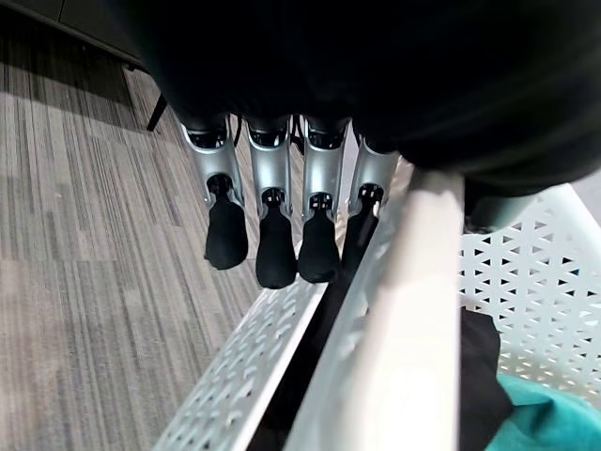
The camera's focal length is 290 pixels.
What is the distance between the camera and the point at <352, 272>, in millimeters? 103 mm
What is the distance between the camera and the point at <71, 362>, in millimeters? 569 mm
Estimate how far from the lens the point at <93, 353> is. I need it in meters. 0.598 m
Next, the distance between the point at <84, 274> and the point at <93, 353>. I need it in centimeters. 18.6 cm
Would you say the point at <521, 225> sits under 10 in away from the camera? Yes
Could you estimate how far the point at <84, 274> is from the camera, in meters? 0.673 m
